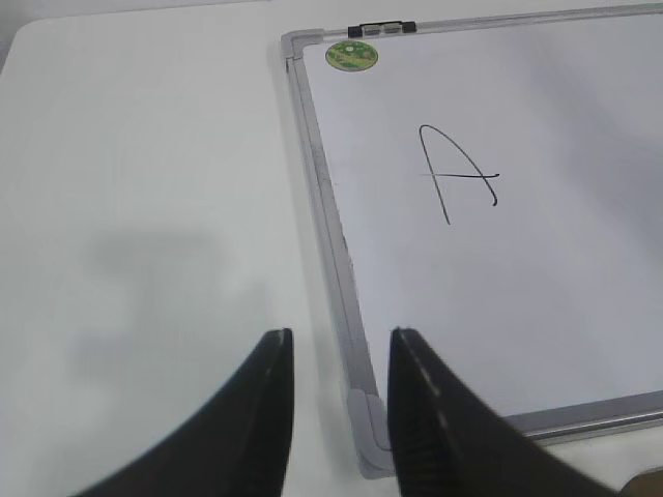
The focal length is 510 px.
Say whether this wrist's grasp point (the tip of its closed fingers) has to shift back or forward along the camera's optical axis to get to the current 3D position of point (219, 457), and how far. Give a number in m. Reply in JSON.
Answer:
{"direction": "back", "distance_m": 0.051}

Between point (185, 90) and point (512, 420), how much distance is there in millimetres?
445

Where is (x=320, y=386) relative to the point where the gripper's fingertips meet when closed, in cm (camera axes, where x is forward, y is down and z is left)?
(22.6, 7.0, 1.0)

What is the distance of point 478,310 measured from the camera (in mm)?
382

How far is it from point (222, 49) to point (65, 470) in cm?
46.4

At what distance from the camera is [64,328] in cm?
37.3

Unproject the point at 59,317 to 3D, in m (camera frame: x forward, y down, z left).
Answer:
(0.379, 0.063, 0.200)

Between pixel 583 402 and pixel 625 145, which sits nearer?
pixel 583 402

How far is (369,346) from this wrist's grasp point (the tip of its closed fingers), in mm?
248

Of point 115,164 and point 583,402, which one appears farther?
point 115,164

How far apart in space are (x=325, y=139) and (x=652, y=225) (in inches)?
11.67

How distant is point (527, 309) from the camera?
0.382m

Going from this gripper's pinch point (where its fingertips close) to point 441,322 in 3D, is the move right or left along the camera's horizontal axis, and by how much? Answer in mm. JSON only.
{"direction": "right", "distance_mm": 78}

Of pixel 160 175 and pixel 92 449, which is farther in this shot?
pixel 160 175

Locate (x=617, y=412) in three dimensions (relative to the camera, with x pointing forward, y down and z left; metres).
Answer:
(0.334, 0.118, -0.186)

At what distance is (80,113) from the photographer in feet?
1.730

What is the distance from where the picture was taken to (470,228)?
1.411 ft

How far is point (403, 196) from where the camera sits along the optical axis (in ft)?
1.486

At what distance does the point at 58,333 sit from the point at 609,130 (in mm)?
522

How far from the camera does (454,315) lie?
378 millimetres

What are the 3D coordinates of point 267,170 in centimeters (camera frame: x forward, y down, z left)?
(47.6, -5.7, 6.0)

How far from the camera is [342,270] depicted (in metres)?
0.401

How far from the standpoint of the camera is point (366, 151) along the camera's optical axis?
0.489 metres

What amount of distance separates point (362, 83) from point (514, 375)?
13.57 inches

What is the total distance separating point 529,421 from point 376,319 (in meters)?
0.119
